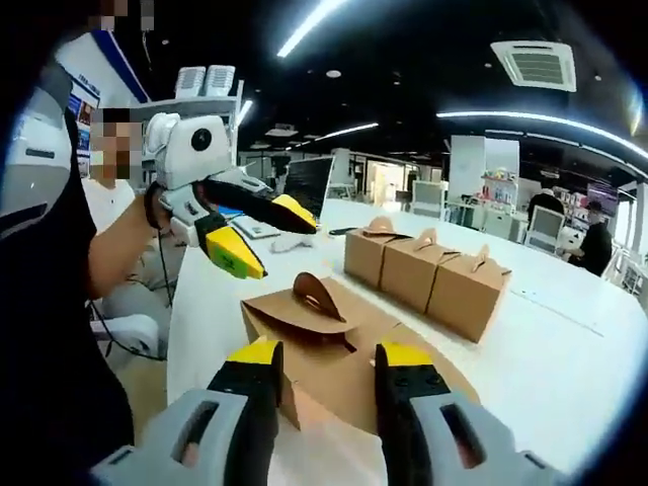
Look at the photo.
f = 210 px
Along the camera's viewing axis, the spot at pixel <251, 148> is 5.27m out.
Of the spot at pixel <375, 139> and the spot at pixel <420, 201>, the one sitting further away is the spot at pixel <375, 139>.
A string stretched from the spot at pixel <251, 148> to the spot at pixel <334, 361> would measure 6.24m.
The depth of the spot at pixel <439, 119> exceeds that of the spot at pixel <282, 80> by 0.89m.
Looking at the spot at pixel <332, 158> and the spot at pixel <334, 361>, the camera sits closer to the spot at pixel <334, 361>.
